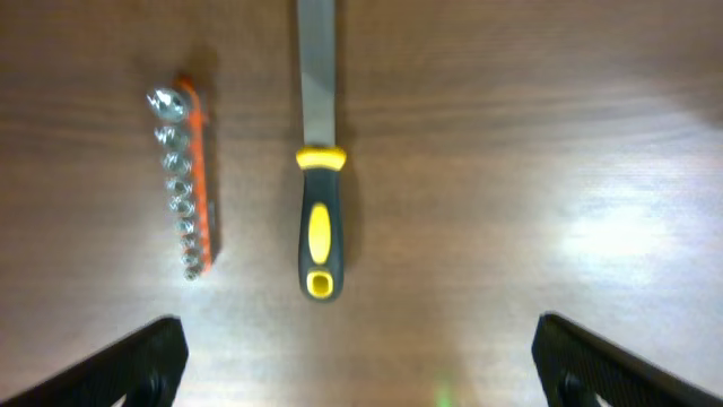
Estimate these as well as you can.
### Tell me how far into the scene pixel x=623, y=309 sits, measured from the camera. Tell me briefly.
In camera coordinates, pixel x=623, y=309 has a depth of 259 millimetres.

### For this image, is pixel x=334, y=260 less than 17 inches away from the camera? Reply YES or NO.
YES.

